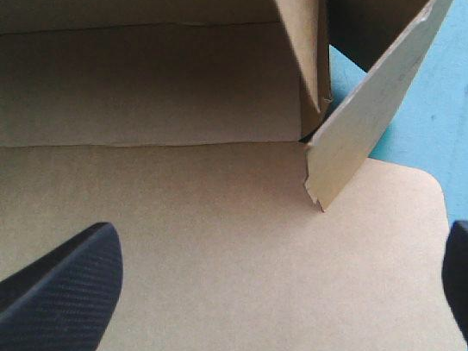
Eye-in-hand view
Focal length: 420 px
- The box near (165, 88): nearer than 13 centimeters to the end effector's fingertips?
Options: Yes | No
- No
